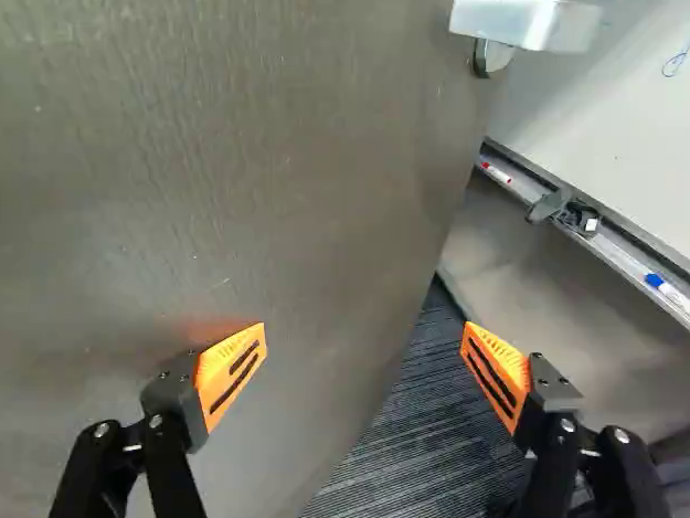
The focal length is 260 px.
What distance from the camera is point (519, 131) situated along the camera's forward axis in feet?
2.397

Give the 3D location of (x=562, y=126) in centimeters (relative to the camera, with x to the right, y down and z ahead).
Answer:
(52.3, -32.0, 61.2)

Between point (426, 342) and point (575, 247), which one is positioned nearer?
point (575, 247)

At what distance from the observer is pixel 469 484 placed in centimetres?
73.5

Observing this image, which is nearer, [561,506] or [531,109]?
[561,506]

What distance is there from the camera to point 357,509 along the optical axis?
69.8cm

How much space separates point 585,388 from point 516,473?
340 millimetres

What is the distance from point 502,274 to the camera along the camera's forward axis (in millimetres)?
1017

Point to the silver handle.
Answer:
[524,23]

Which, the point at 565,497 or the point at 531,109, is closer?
the point at 565,497

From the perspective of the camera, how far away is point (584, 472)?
96 mm

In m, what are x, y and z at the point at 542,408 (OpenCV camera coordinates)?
(0.083, 0.062, 0.102)

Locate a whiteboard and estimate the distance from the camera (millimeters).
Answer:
(623, 126), 492 millimeters

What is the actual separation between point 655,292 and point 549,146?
40.9 cm

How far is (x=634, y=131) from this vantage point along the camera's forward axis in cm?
47.5

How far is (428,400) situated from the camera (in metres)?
0.915

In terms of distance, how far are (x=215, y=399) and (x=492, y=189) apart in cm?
118.4

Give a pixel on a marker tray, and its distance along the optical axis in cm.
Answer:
(614,250), 52.1 cm

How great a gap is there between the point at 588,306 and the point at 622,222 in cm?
32.0

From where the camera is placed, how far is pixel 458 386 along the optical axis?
95.4cm
